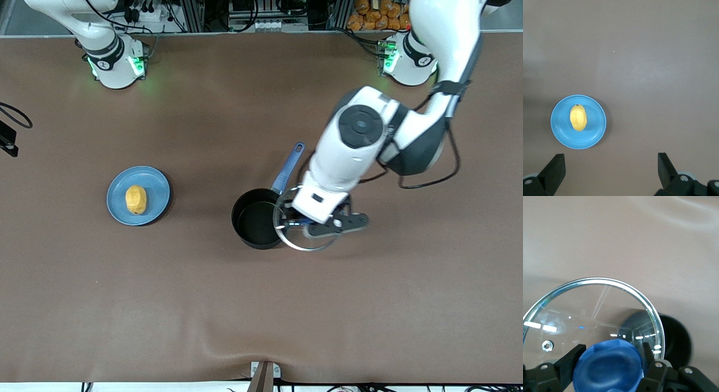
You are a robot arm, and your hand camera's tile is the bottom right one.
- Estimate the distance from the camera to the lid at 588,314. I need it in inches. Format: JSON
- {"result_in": 15.1}
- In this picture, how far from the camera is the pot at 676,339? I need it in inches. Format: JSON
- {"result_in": 14.4}
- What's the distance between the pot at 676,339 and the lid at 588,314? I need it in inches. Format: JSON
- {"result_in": 8.5}
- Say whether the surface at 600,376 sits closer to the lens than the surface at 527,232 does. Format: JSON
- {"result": true}
